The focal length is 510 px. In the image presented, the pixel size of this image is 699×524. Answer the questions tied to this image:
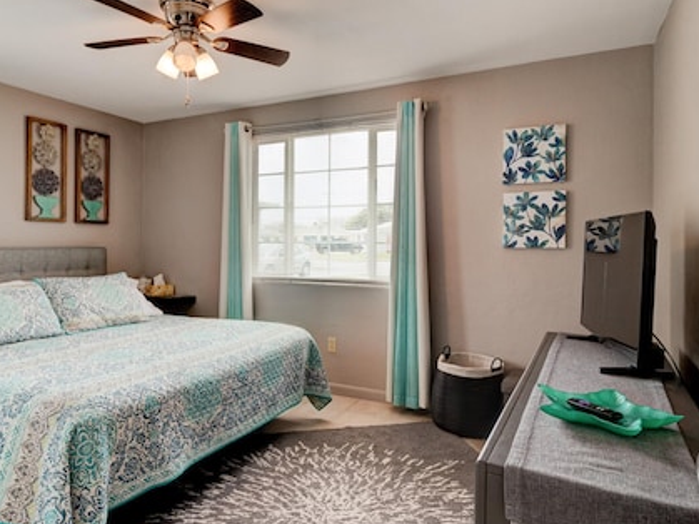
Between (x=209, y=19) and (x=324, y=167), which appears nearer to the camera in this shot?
(x=209, y=19)

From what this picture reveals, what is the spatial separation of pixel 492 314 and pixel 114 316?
264 cm

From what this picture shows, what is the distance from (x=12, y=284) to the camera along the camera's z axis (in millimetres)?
3212

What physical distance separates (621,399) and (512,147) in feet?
7.48

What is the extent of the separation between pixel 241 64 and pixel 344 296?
1.89 meters

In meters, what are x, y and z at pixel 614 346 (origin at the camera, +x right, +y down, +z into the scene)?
(1.21, 0.38, 2.46)

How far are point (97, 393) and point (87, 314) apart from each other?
5.33 ft

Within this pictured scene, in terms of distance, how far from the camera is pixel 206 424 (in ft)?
7.77

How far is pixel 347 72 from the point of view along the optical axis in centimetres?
352

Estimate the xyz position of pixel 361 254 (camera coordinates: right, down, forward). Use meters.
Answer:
(0.08, -0.06, 4.00)

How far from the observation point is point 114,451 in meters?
1.84

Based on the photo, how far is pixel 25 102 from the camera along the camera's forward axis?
3650mm

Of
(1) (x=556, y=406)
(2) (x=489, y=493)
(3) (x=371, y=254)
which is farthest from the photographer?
(3) (x=371, y=254)

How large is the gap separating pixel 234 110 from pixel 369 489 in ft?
10.7

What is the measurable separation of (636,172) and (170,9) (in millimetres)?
2807

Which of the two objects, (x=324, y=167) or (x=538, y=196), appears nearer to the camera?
(x=538, y=196)

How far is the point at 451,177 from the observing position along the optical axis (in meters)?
3.66

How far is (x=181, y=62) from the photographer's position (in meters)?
2.27

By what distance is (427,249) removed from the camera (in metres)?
3.70

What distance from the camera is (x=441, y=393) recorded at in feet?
11.1

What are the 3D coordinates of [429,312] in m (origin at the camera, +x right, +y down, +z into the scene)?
(0.56, 0.36, 3.71)

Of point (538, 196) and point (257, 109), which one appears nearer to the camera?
point (538, 196)

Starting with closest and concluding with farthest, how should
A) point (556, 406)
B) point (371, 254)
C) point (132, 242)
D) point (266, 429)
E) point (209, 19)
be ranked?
point (556, 406) < point (209, 19) < point (266, 429) < point (371, 254) < point (132, 242)
